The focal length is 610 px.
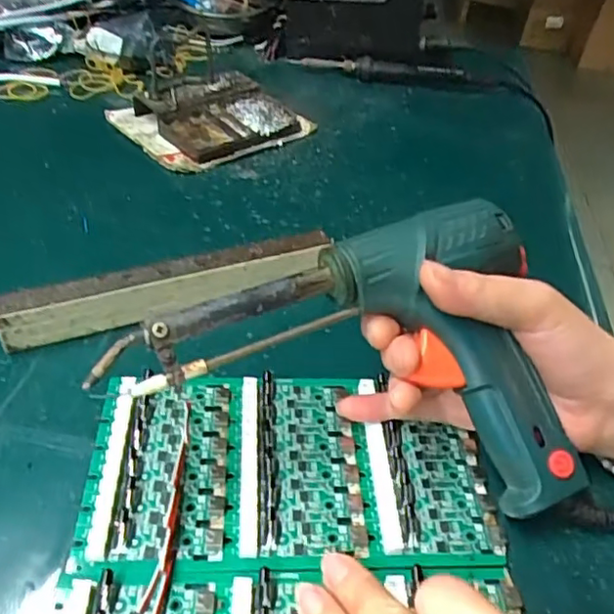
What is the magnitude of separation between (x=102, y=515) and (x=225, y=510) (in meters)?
0.053

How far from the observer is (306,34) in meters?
0.646

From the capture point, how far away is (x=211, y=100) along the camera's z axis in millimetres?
545

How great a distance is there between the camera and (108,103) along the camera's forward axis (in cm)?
55.9

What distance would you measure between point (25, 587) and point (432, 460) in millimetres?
190

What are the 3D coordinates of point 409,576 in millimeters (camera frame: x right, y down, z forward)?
(43, 115, 261)

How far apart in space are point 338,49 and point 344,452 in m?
0.468

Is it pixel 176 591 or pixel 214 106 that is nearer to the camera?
pixel 176 591

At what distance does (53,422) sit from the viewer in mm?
306

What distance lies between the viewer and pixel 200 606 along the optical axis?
246 mm

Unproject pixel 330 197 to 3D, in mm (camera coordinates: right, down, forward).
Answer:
(19, -87, 488)

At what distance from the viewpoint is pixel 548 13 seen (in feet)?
7.932

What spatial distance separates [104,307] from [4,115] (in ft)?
0.925

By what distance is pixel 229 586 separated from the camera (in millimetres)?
253

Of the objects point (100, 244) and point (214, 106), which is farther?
point (214, 106)

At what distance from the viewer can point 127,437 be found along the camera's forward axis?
0.295 meters

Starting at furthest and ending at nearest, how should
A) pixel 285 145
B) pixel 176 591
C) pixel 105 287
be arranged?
1. pixel 285 145
2. pixel 105 287
3. pixel 176 591

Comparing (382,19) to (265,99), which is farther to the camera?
(382,19)

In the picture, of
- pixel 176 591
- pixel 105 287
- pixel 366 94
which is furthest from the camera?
pixel 366 94

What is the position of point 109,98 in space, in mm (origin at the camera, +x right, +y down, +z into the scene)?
(-183, -193, 567)

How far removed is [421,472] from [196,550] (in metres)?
0.113

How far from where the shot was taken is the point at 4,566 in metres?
0.252

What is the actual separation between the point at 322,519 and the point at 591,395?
134 mm
